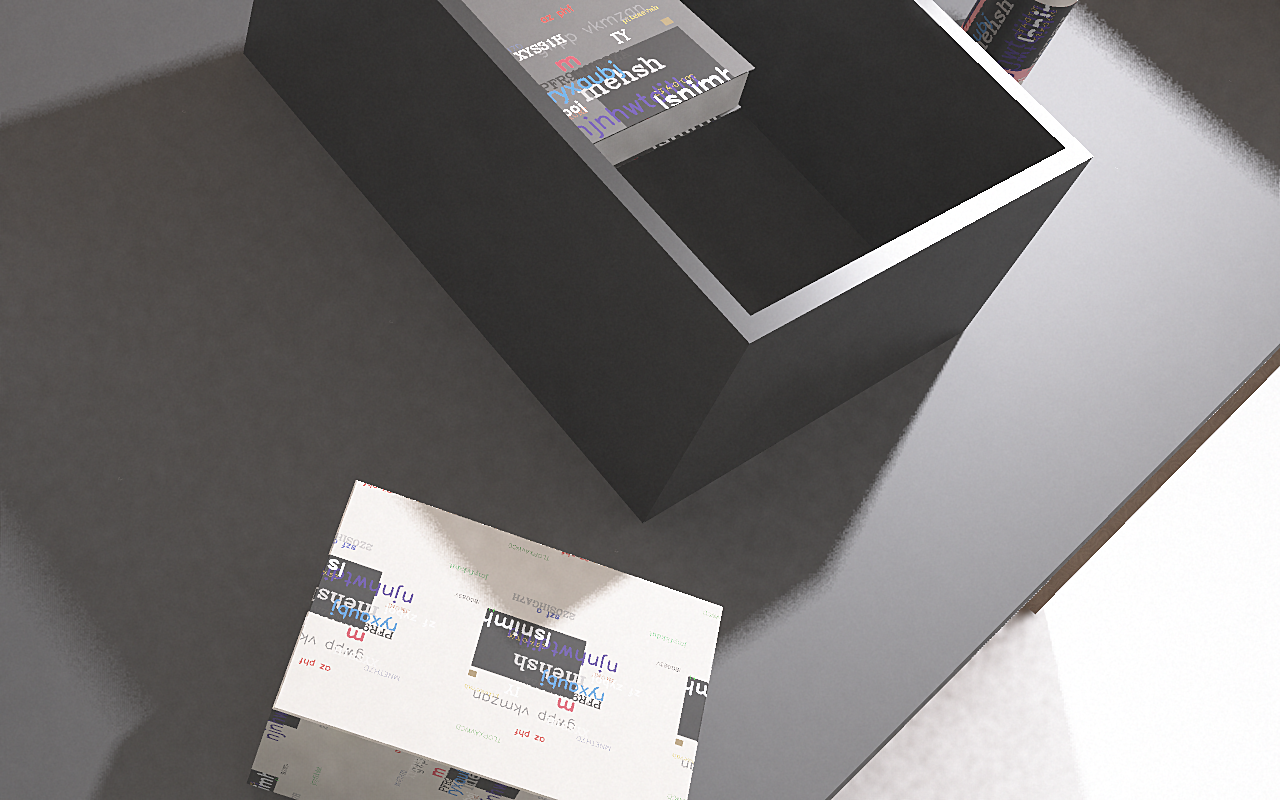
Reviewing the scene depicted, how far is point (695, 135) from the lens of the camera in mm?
1208

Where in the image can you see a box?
(484, 670)

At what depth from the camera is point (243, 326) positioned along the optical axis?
1.00 m

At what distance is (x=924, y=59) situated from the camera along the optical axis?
110.2 cm

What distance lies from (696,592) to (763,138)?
375 millimetres

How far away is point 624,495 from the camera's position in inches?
39.79

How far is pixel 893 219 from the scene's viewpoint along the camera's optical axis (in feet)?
3.85

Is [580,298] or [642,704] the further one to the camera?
[580,298]

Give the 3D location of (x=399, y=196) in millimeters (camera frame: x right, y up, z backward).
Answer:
(-143, 121, -1058)

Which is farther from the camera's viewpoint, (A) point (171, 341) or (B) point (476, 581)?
(A) point (171, 341)

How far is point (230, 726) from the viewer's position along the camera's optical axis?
861 mm

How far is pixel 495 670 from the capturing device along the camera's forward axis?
830 millimetres

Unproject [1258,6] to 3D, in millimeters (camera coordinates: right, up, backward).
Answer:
(532, 338, -1534)

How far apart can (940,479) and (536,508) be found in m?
0.27

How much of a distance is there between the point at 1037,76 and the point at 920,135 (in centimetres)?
29.0

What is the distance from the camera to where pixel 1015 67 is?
4.186ft

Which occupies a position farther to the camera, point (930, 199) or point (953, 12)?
point (953, 12)

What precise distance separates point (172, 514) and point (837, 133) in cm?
51.1
